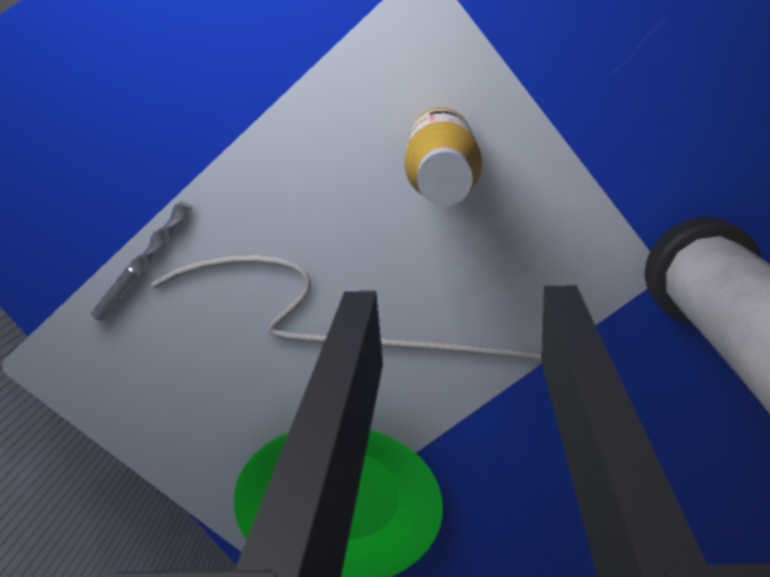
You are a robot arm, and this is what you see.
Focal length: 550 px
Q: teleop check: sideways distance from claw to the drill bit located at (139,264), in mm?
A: About 255 mm left, I think.
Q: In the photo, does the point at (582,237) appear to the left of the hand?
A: No.
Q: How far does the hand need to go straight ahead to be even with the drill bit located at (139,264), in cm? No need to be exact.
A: 30 cm or so.
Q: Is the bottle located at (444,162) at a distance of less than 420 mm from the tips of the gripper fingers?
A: Yes.
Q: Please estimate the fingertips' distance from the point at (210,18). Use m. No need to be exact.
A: About 0.37 m from the point at (210,18).
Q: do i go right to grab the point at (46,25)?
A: No.
